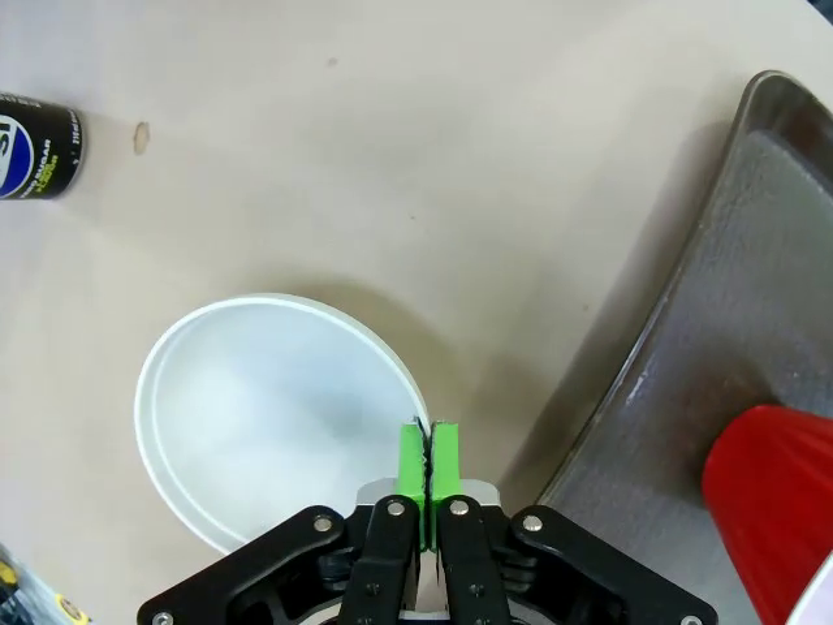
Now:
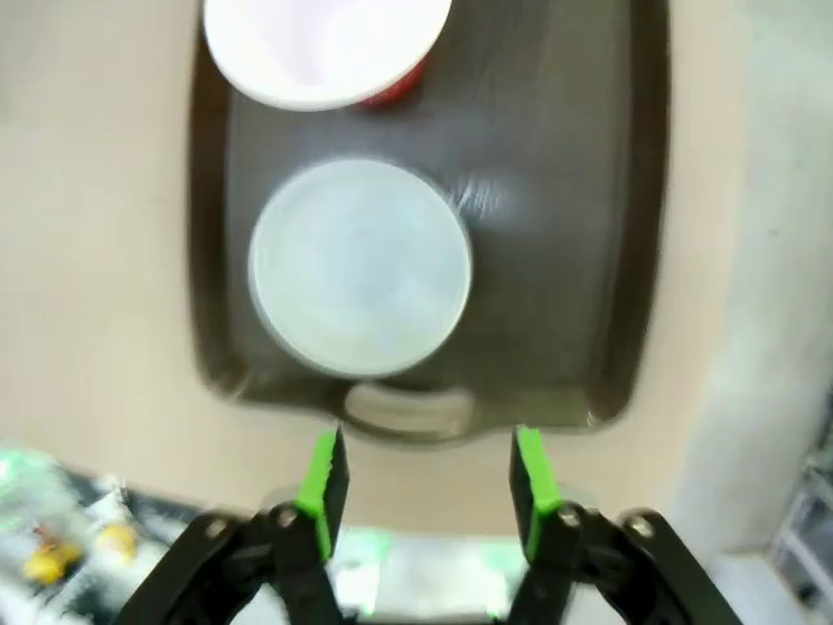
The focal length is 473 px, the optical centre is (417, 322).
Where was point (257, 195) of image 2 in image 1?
hidden
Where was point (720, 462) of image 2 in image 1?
out of view
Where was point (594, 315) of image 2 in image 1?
out of view
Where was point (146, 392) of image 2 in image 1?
out of view
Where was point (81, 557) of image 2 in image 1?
[20, 581]
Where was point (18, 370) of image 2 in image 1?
[48, 506]
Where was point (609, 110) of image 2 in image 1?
out of view
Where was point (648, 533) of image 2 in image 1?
on the gripper
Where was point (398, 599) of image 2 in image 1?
out of view
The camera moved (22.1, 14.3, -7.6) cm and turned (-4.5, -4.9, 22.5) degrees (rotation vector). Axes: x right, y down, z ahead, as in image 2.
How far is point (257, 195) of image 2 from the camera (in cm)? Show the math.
Match in image 1: hidden, so can't triangulate
Estimated depth: about 27.7 cm
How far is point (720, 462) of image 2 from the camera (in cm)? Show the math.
Match in image 1: out of view, so can't triangulate
Estimated depth: about 133.8 cm
